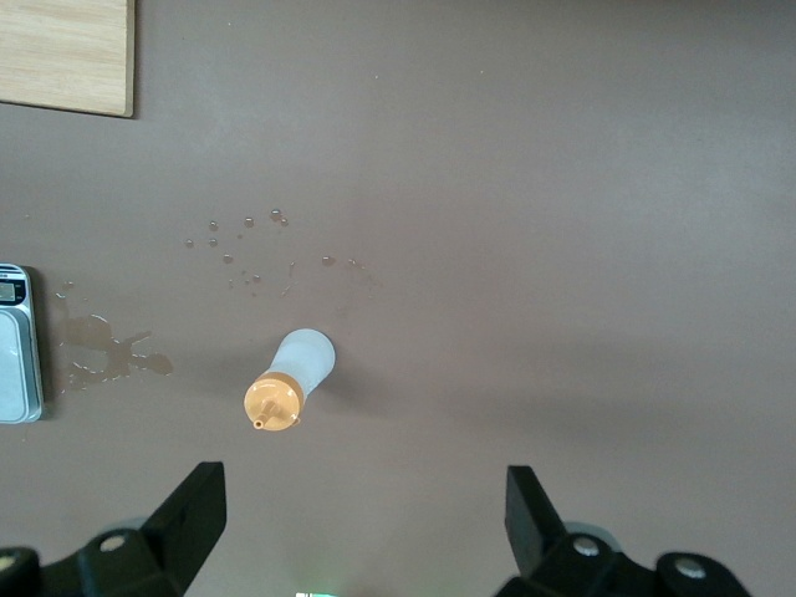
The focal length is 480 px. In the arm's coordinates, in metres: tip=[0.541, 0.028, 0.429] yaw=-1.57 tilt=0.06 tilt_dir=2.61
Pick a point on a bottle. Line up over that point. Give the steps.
Bottle: at (302, 363)
Going straight down, the gripper lands at: (398, 291)
Error right in the picture ≈ -0.100 m
Error up in the picture ≈ -0.064 m
Picture right, in the arm's axes = (cos(yaw), sin(yaw)) = (cos(-1.57), sin(-1.57)) = (0.001, -1.000)
Picture up, in the arm's axes = (-sin(yaw), cos(yaw)) = (1.000, 0.001)
Move = error right × picture right + error up × picture up = -0.100 × (0.001, -1.000) + (-0.064) × (1.000, 0.001) = (-0.064, 0.100) m
Target = tip + move = (0.541, 0.028) + (-0.064, 0.100) = (0.477, 0.128) m
Distance to move = √((-0.064)² + 0.100²) = 0.119 m
Lined up to begin with (within 0.02 m)? 0.119 ≥ 0.02, so no
